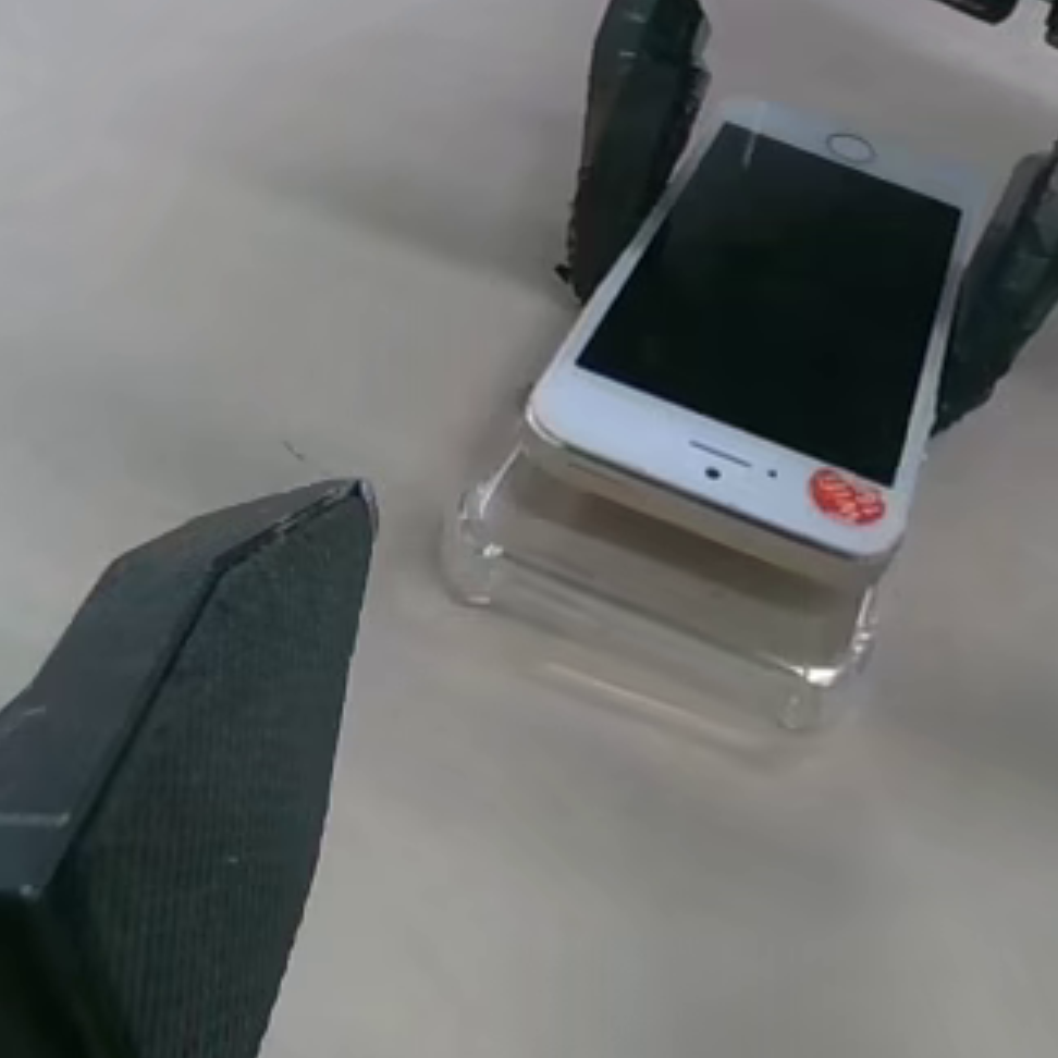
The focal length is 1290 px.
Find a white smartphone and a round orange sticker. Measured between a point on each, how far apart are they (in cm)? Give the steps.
White smartphone: at (739, 386), depth ~ 19.1 cm
Round orange sticker: at (847, 501), depth ~ 17.6 cm
Gap in the image plane ~ 2.2 cm
Depth gap = 19.1 - 17.6 = 1.5 cm
Total distance = sqrt(gap in the image plane**2 + depth gap**2) = sqrt(2.2**2 + 1.5**2) = 2.7 cm
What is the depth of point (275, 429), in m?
0.183
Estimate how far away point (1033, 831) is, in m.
0.164
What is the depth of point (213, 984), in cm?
6.9
